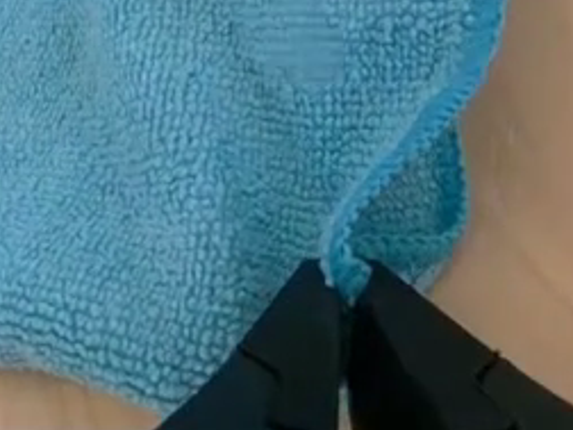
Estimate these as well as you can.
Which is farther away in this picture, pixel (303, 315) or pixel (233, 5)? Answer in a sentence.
In this photo, of pixel (303, 315) and pixel (233, 5), the more distant one is pixel (233, 5).
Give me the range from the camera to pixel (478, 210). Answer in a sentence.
The camera depth at pixel (478, 210) is 12.1 centimeters.
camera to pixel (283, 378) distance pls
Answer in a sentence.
The distance between the lens and pixel (283, 378) is 7.0 centimeters.
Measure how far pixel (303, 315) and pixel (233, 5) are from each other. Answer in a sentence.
The actual distance between pixel (303, 315) and pixel (233, 5) is close to 7.4 centimeters.
